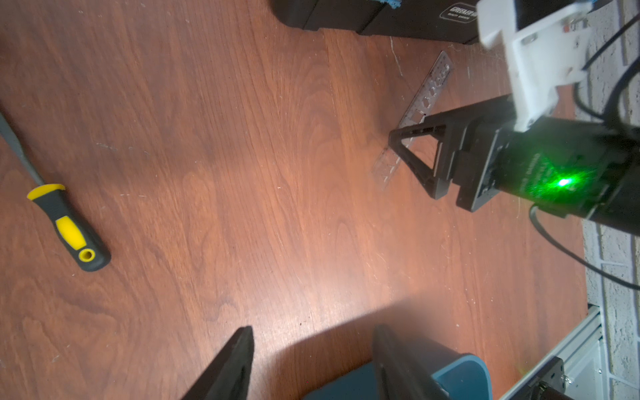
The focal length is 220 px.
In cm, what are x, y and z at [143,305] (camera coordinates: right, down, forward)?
(-14.1, 7.8, 18.2)

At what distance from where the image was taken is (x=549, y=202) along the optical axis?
5.85 inches

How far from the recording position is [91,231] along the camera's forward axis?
0.535 feet

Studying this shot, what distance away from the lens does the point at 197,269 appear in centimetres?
19.7

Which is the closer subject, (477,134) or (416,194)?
(477,134)

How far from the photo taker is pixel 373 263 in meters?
0.271

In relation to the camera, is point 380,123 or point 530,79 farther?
point 380,123

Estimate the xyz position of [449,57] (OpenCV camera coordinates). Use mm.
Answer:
(191, -194, 319)

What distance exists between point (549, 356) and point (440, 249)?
1.262 ft

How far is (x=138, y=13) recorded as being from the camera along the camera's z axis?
0.180m

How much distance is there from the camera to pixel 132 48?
17.8 centimetres

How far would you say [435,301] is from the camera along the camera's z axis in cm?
31.4

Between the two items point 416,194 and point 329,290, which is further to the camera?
point 416,194

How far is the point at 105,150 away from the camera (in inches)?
6.77

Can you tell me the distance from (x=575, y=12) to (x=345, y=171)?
0.185 meters

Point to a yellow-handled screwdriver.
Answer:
(69, 225)

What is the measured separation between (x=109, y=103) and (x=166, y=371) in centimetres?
20.9

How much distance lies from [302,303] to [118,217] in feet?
0.579
